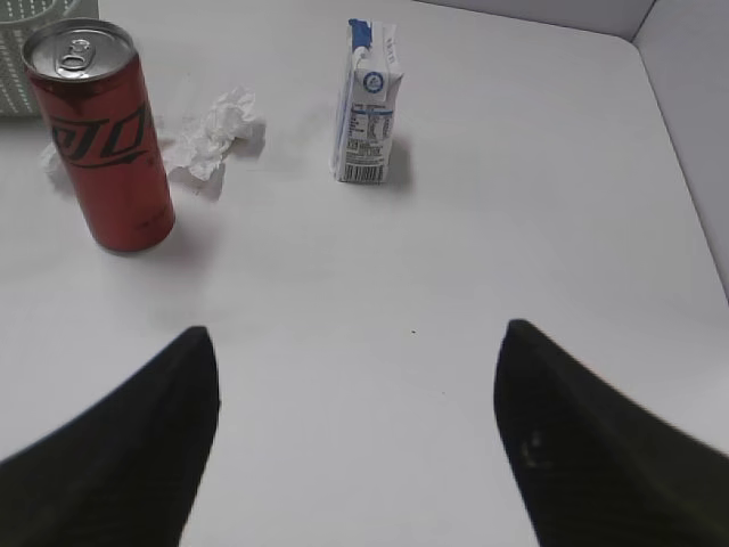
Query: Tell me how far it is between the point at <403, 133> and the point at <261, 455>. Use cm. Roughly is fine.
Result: 30 cm
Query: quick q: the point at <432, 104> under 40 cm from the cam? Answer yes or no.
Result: No
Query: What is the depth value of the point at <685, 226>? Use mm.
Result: 467 mm
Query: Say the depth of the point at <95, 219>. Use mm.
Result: 354 mm
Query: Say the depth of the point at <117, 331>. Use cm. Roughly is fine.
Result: 34 cm
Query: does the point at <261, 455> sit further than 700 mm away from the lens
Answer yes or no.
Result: No
